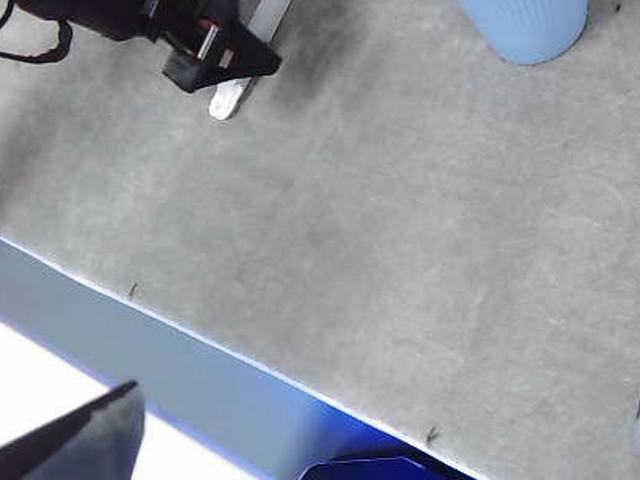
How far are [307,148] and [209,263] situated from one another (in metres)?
0.091

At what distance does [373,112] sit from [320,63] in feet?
0.186

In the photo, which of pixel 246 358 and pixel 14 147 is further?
pixel 14 147

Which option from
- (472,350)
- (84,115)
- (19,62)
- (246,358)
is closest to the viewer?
(472,350)

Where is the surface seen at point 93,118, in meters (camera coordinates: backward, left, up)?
(-0.530, 0.160, 0.086)

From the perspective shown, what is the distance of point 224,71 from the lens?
43.4 cm

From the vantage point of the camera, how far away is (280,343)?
1.300 feet

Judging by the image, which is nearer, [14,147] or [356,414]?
[356,414]

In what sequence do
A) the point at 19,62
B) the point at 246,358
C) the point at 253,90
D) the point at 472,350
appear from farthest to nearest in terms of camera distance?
the point at 19,62 > the point at 253,90 > the point at 246,358 > the point at 472,350

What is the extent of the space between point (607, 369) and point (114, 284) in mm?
306

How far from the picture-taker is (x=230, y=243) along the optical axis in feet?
1.432

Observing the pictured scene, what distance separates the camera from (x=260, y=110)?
0.461 m

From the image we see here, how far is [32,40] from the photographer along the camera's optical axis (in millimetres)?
595

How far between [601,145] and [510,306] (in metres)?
0.094

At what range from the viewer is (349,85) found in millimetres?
436

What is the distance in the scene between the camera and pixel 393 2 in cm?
44.2

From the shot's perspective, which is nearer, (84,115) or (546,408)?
(546,408)

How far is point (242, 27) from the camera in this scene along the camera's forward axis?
42.7cm

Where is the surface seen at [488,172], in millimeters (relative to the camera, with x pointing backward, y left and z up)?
(-373, -90, 36)

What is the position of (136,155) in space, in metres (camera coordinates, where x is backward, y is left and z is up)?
(-0.499, 0.123, 0.057)

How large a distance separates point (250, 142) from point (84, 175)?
0.133m

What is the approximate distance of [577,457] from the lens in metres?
0.304

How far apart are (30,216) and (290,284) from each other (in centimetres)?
22.3
